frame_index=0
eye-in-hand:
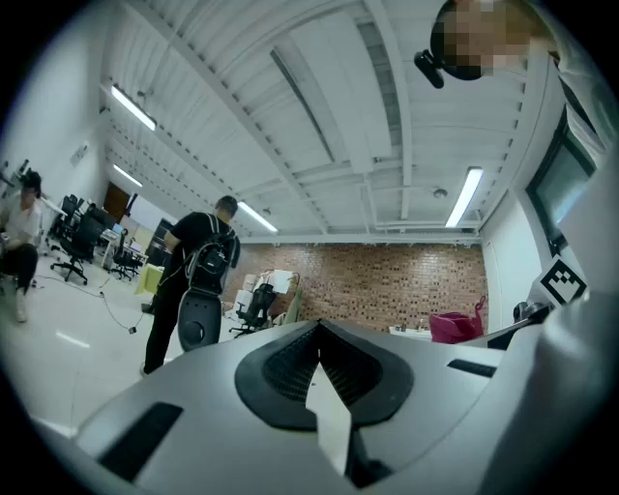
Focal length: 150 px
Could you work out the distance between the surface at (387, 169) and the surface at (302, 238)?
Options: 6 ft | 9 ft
9 ft

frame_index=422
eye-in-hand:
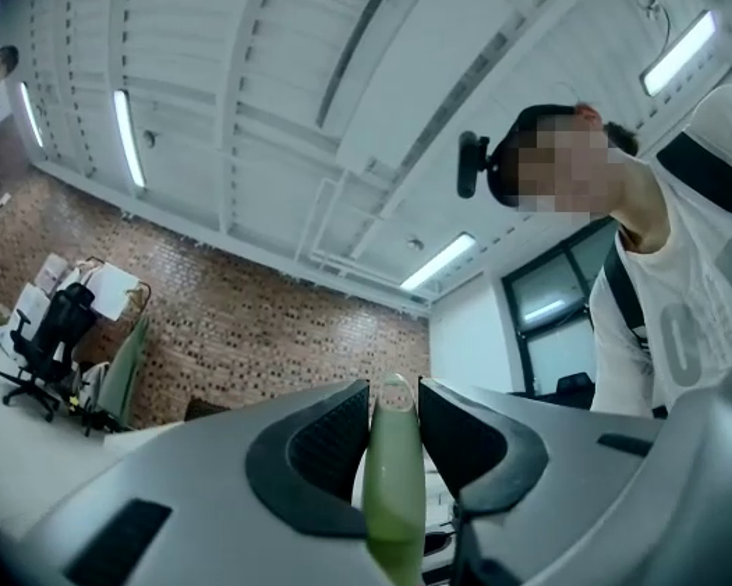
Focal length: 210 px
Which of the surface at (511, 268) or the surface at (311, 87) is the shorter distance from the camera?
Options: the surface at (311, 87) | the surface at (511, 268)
the surface at (311, 87)

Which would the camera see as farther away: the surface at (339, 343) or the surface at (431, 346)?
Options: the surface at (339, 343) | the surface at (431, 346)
the surface at (431, 346)

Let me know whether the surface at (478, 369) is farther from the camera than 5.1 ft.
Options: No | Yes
Yes

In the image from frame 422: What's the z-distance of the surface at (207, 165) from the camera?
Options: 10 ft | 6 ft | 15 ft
6 ft

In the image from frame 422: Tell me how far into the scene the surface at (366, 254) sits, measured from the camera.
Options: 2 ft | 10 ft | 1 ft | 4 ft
10 ft

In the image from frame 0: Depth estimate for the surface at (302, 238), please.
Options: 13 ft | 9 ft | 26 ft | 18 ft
13 ft

